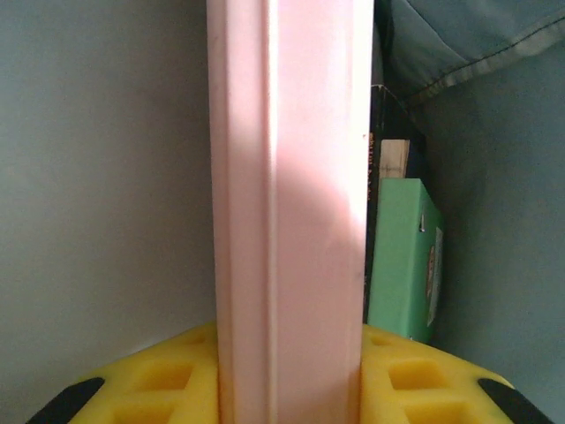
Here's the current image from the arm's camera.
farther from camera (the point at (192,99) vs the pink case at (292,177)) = point at (192,99)
